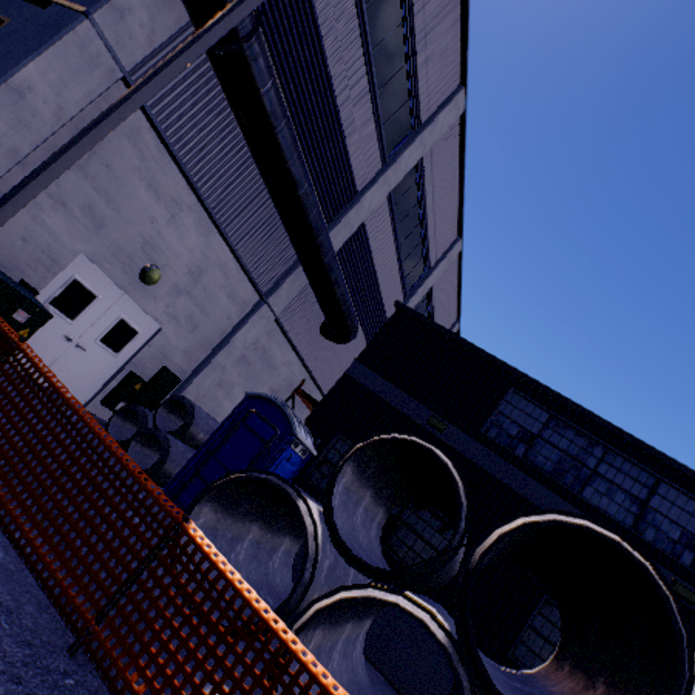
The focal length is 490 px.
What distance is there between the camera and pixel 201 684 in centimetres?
357

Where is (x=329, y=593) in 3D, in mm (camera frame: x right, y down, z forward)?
(-200, 2604, 5326)

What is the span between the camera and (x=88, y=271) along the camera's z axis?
9.44 metres

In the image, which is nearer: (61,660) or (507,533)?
(61,660)

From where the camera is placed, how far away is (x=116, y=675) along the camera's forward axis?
366 cm

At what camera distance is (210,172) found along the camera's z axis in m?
10.4

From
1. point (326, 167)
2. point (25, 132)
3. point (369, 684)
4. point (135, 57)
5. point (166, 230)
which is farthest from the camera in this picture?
point (326, 167)

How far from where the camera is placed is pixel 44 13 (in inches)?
283

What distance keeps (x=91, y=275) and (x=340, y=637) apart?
308 inches

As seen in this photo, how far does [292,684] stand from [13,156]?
7838 millimetres

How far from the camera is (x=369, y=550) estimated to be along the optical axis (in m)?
9.64

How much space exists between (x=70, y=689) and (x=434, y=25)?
16.0m

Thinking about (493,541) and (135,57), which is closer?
(493,541)

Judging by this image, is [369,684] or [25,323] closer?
[25,323]

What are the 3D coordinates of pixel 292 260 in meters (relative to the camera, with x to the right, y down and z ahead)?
(-1.62, -2.56, 14.28)

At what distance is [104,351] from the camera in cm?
1076

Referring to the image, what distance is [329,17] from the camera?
10.7 meters

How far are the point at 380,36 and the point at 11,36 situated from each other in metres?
8.63

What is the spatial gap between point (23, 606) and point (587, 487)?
38.2ft

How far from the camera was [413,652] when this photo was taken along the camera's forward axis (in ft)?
36.3

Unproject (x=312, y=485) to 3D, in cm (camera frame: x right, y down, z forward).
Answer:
(-94, 362, 1311)

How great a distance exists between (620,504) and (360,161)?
11.1m

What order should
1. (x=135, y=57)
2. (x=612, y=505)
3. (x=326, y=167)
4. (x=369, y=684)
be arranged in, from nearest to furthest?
(x=135, y=57) < (x=369, y=684) < (x=612, y=505) < (x=326, y=167)
